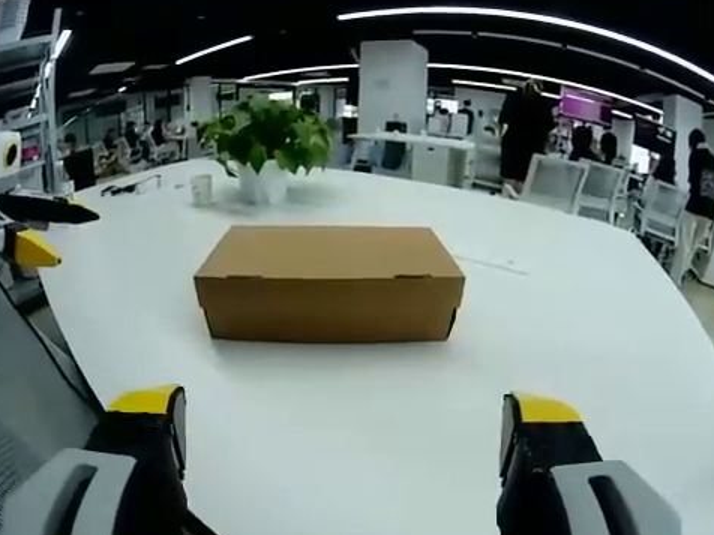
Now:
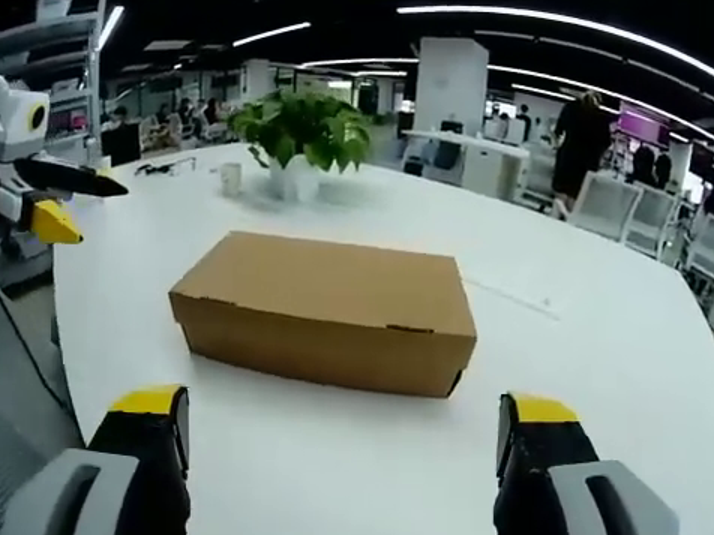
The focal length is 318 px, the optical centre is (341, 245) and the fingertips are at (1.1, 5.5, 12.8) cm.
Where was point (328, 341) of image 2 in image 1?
[344, 299]
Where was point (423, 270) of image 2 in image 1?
[408, 238]
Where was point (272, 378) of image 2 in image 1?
[289, 345]
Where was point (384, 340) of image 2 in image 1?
[391, 292]
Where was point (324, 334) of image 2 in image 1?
[338, 294]
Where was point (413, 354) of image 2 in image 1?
[415, 300]
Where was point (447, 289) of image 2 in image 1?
[432, 248]
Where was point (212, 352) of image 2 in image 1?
[230, 333]
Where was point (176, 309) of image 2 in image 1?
[200, 293]
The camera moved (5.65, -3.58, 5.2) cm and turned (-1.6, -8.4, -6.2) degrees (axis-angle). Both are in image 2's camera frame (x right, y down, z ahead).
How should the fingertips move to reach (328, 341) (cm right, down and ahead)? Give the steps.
Match in image 1: (344, 299)
Lens distortion: small
Without the rotation = (344, 299) rotated by (1.6, 8.4, 6.2) degrees = (385, 293)
Disparity in x = 385 - 328 = 57 px
Pixels from centre = 385 - 341 = 44 px
Depth = (focal length * move right - pixels from centre * move ahead) / disparity = (318 * 5.65 - 44 * 5.2) / 57 = (1796.7 - 228.8) / 57 = 1567.9 / 57 = 27.5 cm
Right of the camera ≈ -1.1 cm
Down from the camera ≈ 8.6 cm
From the fingertips = (right, down, depth) - fingertips = (-1.1, 8.6, 27.5) - (1.1, 5.5, 12.8) = (-2.2, 3.1, 14.7) cm
If I closed now, would that point be between the fingertips? no
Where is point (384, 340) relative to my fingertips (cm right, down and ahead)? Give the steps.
Match in image 1: (391, 292)
Lens distortion: small
Without the rotation = (391, 292) rotated by (1.6, 8.4, 6.2) degrees = (435, 292)
Disparity in x = 435 - 384 = 51 px
Pixels from centre = 435 - 341 = 94 px
Depth = (focal length * move right - pixels from centre * move ahead) / disparity = (318 * 5.65 - 94 * 5.2) / 51 = (1796.7 - 488.8) / 51 = 1307.9 / 51 = 25.6 cm
Right of the camera ≈ 3.7 cm
Down from the camera ≈ 8.0 cm
From the fingertips = (right, down, depth) - fingertips = (3.7, 8.0, 25.6) - (1.1, 5.5, 12.8) = (2.6, 2.5, 12.8) cm
If I closed now, would that point be between the fingertips? no
